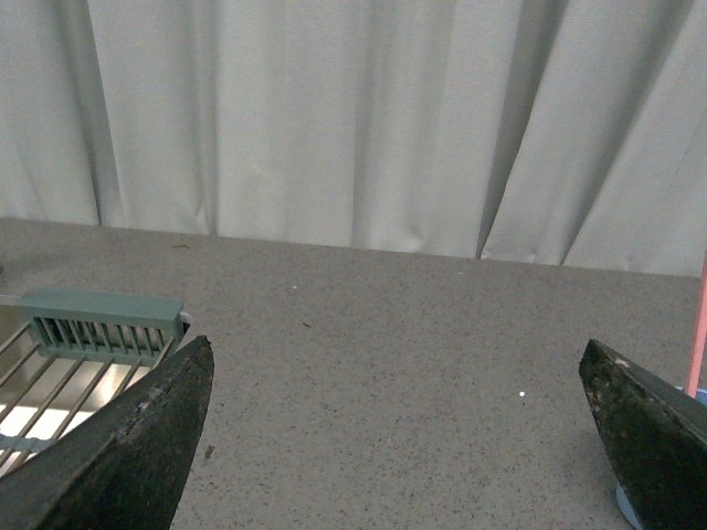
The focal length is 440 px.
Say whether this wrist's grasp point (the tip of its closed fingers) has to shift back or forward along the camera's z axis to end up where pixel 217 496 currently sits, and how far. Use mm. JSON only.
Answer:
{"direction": "forward", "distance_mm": 245}

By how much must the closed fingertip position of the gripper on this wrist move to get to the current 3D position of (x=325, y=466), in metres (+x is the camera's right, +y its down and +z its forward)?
(-0.032, 0.144, 0.271)

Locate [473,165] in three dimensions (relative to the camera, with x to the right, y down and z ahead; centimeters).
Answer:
(15.8, -14.0, 57.8)

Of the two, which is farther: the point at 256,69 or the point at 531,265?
the point at 531,265

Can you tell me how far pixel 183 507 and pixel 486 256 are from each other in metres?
0.509

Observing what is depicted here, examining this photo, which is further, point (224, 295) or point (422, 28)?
point (224, 295)

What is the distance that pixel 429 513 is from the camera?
13.63 inches

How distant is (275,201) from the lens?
63.4cm

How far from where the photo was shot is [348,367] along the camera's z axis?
0.469 metres

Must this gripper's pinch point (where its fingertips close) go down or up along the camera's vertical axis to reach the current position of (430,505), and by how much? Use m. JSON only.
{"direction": "down", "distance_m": 0.166}

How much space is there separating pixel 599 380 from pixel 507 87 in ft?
1.718

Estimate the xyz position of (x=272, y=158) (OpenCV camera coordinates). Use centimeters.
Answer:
(-10.9, -15.4, 59.9)

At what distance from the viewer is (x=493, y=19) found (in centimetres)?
48.3

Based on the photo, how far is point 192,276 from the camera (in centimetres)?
58.5

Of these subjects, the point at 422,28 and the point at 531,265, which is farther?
the point at 531,265

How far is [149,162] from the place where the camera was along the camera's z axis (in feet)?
2.017

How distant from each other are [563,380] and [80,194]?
2.289 feet

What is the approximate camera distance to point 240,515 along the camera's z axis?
336 mm

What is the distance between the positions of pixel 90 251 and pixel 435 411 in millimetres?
517

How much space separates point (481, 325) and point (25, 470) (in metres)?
0.524

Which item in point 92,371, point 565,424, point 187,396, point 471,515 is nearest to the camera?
point 187,396

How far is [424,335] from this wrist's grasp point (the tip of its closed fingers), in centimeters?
42.8

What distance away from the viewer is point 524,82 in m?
0.535

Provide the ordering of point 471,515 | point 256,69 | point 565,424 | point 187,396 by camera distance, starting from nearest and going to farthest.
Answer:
point 187,396
point 471,515
point 565,424
point 256,69

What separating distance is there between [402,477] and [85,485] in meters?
0.350

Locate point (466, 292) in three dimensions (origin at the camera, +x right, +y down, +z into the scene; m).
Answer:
(0.154, 0.028, 0.598)

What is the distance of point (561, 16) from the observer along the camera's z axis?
48.2 centimetres
